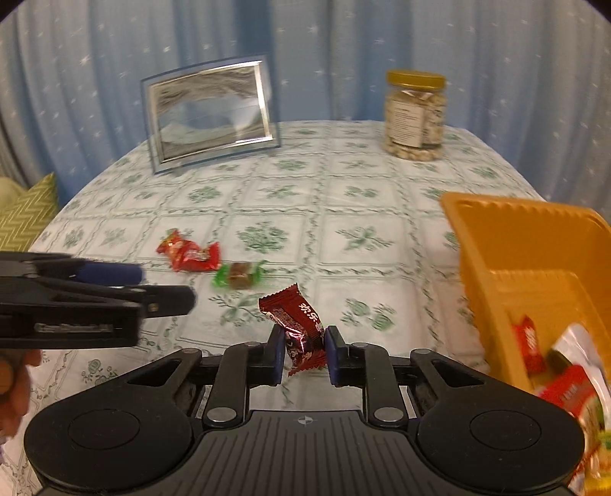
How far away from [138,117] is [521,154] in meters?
1.137

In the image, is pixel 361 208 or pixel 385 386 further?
pixel 361 208

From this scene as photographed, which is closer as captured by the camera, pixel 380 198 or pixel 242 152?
pixel 380 198

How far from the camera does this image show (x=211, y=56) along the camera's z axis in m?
0.538

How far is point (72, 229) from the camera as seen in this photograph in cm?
33.5

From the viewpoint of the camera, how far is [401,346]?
0.597 feet

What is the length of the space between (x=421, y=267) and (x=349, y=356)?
0.538 ft

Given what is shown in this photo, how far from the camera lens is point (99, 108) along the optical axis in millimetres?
608

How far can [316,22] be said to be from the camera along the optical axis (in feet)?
1.464

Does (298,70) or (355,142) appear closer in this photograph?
(355,142)

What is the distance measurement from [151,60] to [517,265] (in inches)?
34.24

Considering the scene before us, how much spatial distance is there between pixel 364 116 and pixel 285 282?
56.3 cm

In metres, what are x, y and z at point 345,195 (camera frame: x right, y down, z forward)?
(0.047, -0.081, 0.325)

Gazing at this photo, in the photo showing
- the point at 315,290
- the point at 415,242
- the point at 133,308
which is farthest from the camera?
the point at 415,242

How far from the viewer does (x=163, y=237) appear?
0.295 m

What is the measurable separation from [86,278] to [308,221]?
0.213 meters

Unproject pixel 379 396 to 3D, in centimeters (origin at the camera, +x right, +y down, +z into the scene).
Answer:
(1.9, 3.3, 6.4)

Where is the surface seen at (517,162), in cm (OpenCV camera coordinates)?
(64.0, -30.8, 64.3)

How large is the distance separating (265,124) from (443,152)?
0.300 meters

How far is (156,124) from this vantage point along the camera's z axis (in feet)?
1.247

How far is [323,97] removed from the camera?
570mm

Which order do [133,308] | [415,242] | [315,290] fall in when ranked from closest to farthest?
[133,308] < [315,290] < [415,242]

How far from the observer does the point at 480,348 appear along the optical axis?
0.559 ft
